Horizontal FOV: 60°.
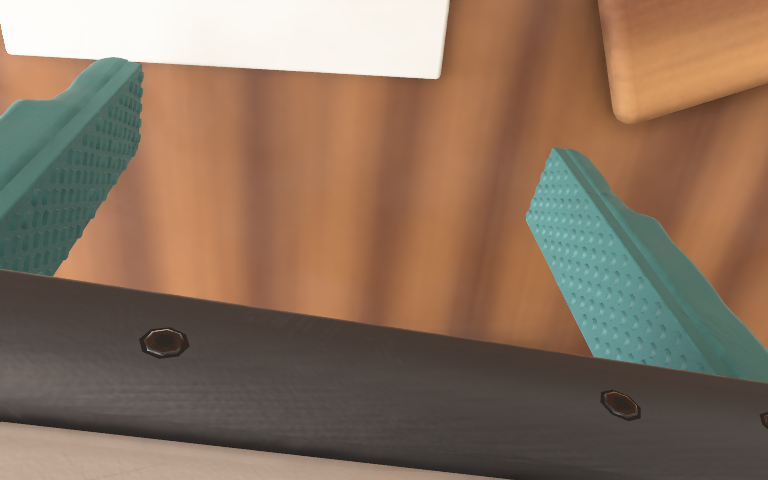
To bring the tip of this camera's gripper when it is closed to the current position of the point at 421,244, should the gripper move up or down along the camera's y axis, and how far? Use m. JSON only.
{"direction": "down", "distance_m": 0.027}

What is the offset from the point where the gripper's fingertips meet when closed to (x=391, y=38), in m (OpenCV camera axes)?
(0.012, -0.035, 0.017)

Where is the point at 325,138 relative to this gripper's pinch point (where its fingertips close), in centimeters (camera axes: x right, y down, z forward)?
(-1.0, -0.8, 3.6)

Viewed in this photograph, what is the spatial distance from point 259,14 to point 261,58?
0.013 meters

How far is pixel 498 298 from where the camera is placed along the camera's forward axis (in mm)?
259

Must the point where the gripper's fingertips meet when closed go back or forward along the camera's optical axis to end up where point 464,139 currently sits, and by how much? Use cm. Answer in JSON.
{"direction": "forward", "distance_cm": 3.9}

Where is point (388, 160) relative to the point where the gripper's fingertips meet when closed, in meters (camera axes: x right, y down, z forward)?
(0.011, -0.001, 0.042)

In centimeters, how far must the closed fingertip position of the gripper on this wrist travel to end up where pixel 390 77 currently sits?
3.9

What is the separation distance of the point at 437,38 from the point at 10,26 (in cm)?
12.4

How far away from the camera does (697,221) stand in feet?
0.808

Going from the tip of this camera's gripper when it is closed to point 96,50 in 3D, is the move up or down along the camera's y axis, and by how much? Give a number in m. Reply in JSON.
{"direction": "up", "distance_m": 0.031}

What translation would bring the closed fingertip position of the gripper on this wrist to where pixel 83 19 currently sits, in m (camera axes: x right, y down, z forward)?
(-0.077, -0.038, 0.009)

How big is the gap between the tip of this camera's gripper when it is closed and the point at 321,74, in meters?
0.037

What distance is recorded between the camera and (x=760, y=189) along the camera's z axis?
0.791 ft

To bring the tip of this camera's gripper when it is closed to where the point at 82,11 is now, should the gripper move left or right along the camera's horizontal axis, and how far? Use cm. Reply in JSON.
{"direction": "left", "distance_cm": 7.7}

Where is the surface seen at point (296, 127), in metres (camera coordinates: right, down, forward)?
(-0.028, -0.037, 0.217)

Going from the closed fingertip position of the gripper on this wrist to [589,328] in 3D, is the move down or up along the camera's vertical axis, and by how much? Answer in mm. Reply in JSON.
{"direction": "down", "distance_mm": 45}

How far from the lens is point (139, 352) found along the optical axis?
2.58 inches

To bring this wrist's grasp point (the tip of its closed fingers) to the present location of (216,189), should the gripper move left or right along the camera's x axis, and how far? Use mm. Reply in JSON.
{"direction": "left", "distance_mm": 47}
